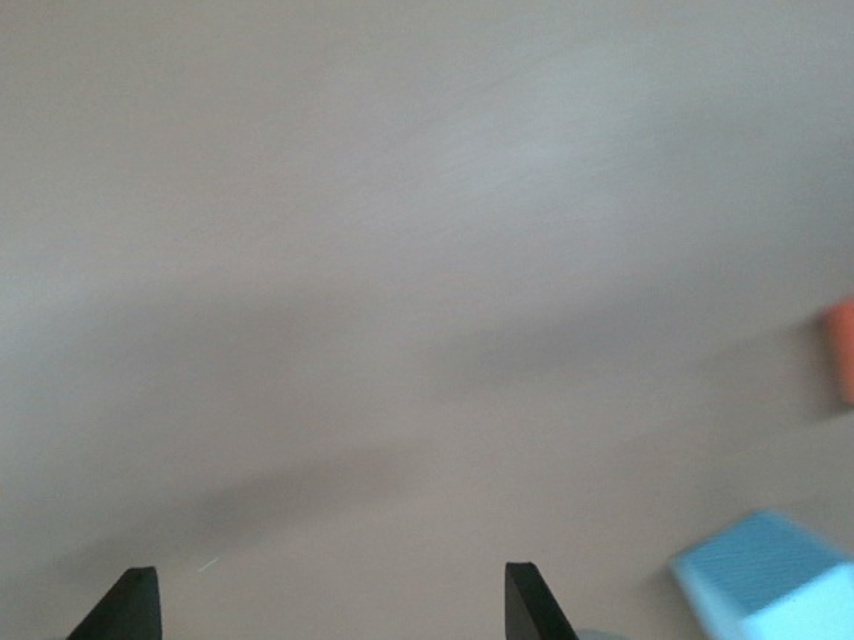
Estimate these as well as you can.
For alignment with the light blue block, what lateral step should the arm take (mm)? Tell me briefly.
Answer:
219 mm right, more or less.
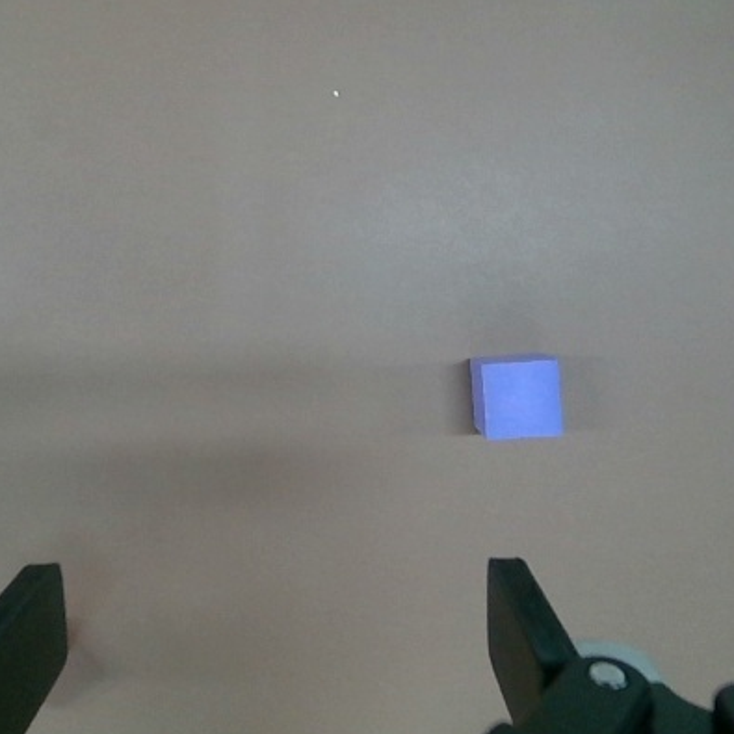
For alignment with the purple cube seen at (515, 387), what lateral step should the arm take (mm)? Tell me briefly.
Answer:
162 mm right, more or less.
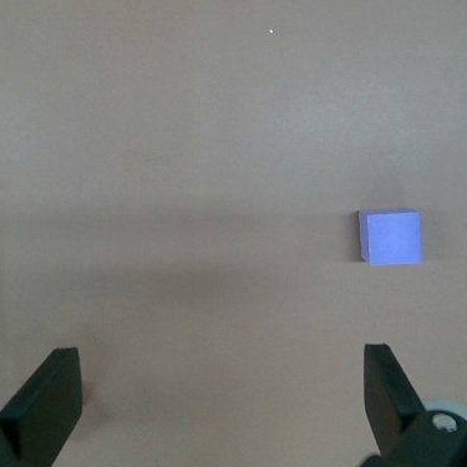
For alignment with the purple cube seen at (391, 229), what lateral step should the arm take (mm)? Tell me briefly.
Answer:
172 mm right, more or less.
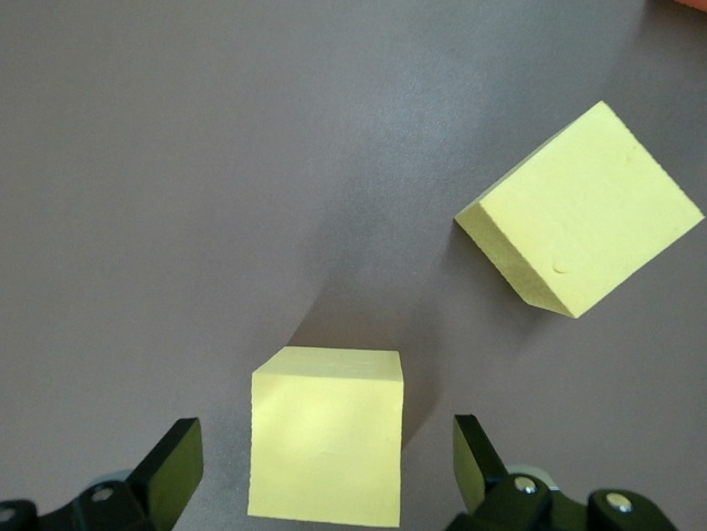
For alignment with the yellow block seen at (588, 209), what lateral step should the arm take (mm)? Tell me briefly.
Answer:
101 mm right, more or less.
